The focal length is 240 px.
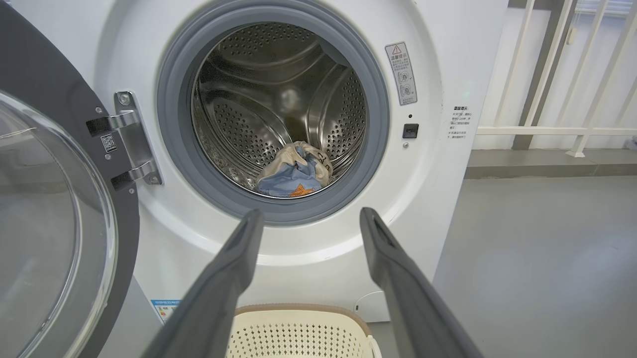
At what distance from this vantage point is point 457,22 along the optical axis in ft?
0.89

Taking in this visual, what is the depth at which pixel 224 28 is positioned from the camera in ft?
0.90

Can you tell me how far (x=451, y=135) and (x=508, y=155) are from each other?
4.195ft

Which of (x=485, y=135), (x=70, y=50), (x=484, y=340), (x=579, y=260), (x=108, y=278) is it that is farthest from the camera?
(x=485, y=135)

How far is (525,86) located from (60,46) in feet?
5.34

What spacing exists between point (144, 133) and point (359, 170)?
30.4cm

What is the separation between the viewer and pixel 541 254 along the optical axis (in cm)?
70.6

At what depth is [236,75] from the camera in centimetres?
61.6

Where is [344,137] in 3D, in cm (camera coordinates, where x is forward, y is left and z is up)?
(66.6, -7.5, 9.4)

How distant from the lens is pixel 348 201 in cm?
39.2

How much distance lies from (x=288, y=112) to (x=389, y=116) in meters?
0.36

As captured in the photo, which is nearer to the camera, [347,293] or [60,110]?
[60,110]

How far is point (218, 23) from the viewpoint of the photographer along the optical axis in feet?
0.89

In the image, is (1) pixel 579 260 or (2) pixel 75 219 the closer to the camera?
(2) pixel 75 219

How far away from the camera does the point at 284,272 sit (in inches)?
17.10

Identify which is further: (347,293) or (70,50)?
(347,293)

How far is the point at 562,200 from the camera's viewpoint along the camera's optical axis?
0.97m

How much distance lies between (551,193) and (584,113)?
60.3 centimetres

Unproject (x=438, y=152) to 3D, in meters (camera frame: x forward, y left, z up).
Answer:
(0.343, -0.172, 0.028)

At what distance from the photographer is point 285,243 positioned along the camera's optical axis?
428 mm

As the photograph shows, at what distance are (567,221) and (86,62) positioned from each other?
135.2cm

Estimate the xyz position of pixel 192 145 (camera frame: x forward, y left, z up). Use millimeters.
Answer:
(365, 188, 40)

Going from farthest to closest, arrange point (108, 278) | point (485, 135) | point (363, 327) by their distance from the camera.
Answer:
point (485, 135) → point (363, 327) → point (108, 278)
